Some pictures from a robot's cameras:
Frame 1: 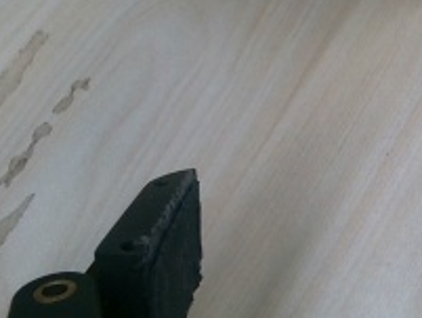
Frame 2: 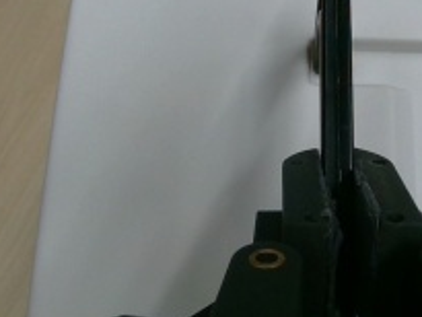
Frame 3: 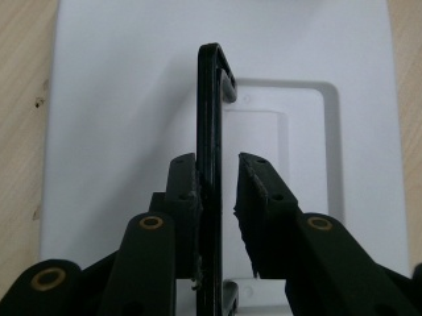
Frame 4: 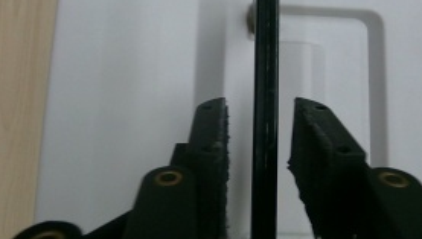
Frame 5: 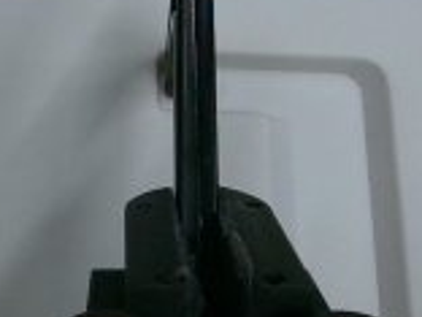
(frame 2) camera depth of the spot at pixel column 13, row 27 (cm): 40.8
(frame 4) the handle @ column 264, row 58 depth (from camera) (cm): 11.5
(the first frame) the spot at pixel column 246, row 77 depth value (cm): 19.0
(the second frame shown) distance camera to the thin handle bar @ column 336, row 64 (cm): 11.8
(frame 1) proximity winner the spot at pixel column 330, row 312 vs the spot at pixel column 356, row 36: spot at pixel column 330, row 312
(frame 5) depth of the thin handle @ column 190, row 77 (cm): 11.7
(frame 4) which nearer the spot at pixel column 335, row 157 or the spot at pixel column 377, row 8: spot at pixel column 335, row 157
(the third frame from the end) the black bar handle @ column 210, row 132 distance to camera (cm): 8.3
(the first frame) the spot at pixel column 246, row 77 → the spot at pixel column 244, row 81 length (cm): 0.2
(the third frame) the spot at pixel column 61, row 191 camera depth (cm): 12.7
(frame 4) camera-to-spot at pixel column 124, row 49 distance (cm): 29.1
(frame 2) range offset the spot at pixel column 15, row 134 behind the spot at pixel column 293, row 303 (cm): 31.8
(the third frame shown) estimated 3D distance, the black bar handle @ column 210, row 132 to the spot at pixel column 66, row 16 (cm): 10.7
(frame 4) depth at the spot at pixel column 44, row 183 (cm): 28.2
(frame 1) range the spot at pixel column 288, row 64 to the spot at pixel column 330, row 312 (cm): 10.1
